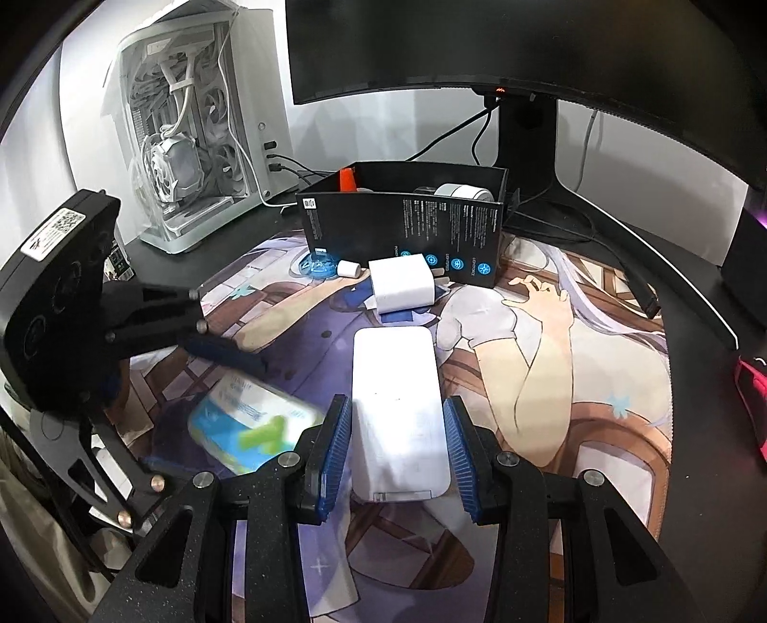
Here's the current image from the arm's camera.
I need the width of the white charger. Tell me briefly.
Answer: The white charger: about 1.7 in.
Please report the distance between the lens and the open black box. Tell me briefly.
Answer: The camera is 8.5 in from the open black box.
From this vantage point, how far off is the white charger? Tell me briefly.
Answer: Around 7.8 in.
